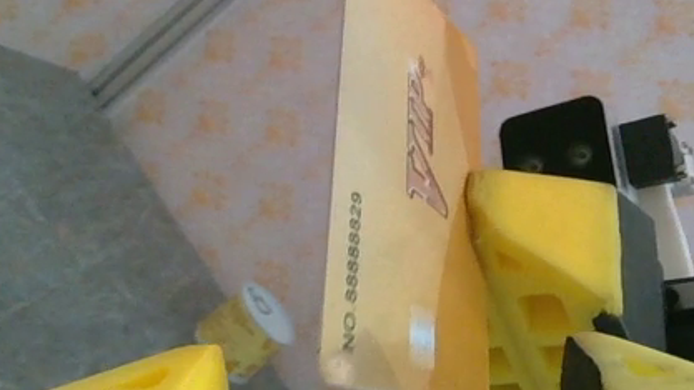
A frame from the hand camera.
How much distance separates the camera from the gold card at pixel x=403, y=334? Depth: 4.2 in.
